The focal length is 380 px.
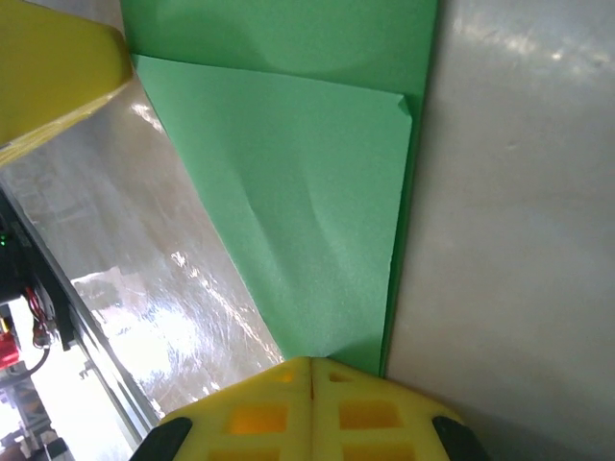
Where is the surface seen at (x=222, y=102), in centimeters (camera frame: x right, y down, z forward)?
(-2.0, -3.2, 9.0)

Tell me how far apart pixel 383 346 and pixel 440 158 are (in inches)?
1.55

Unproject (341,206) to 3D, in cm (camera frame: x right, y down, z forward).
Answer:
(0.7, -0.5, 7.3)

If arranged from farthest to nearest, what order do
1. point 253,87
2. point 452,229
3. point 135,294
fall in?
point 135,294
point 253,87
point 452,229

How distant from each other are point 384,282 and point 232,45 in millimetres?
60

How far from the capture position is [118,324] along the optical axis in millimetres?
212

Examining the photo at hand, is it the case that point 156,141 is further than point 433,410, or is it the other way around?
point 156,141

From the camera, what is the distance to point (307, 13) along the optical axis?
0.066m

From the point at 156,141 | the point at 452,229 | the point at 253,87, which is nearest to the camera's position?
the point at 452,229

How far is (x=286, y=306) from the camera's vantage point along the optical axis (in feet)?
0.311

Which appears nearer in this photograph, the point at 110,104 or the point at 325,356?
the point at 325,356

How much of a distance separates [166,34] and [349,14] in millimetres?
59

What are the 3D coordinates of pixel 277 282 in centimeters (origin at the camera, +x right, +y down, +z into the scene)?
(-0.8, 1.2, 9.5)

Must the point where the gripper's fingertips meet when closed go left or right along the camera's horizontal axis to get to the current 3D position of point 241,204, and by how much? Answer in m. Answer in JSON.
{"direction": "left", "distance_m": 0.017}

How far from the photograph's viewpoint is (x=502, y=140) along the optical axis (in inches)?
2.01

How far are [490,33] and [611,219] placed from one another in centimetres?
2.8

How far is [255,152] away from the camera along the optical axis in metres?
0.087

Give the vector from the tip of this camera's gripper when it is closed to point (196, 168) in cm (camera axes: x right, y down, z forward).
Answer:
(-3.2, -5.4, 1.3)

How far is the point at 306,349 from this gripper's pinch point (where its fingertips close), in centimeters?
0.7

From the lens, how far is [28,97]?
3.49 inches

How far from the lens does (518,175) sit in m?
0.051

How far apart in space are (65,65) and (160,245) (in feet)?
0.216

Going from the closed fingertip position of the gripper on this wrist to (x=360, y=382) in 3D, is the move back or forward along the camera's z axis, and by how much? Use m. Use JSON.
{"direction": "back", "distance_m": 0.017}

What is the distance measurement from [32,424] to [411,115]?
366.3 centimetres

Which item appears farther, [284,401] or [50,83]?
[50,83]

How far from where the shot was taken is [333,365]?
8.4cm

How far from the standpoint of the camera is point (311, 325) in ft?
0.295
